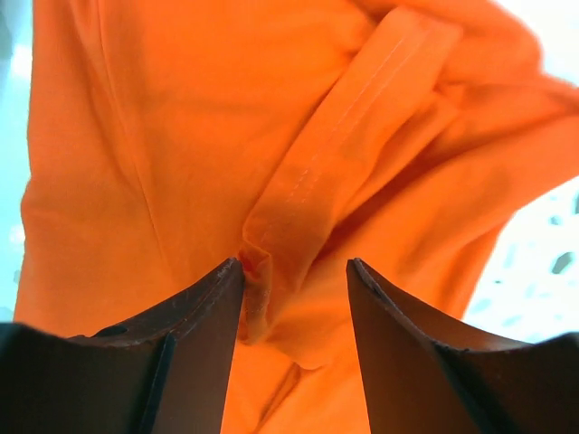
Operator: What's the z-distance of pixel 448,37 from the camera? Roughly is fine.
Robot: 6 inches
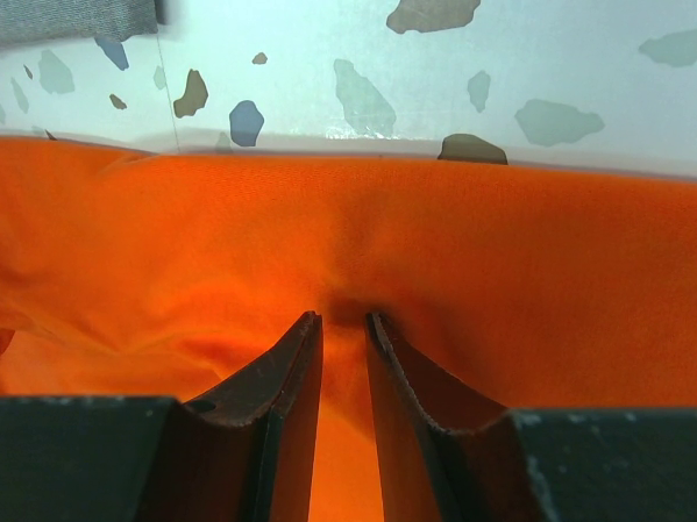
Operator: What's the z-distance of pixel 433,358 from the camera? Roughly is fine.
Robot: 5 inches
